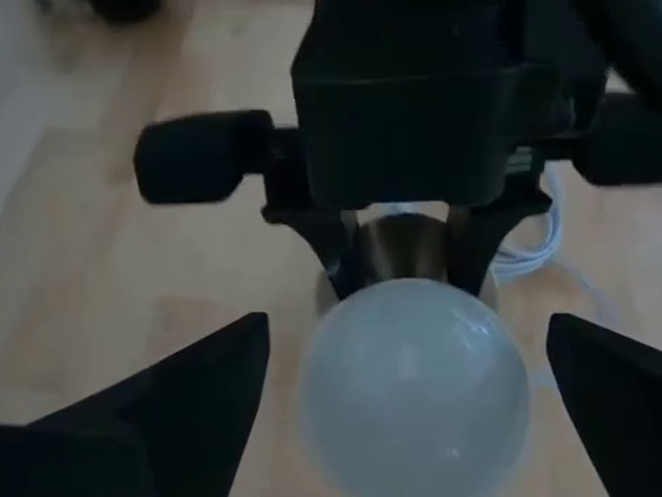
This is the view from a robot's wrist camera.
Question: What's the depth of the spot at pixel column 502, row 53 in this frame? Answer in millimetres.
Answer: 91 mm.

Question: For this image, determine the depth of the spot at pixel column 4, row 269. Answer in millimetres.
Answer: 327 mm.

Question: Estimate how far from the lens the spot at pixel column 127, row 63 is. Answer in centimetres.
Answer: 43.8 cm.

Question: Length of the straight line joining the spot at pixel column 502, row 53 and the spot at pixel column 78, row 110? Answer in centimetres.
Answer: 41.0 cm.

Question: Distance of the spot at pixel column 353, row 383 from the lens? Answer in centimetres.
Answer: 10.9 cm.

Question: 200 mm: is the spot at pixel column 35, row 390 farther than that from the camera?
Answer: Yep.

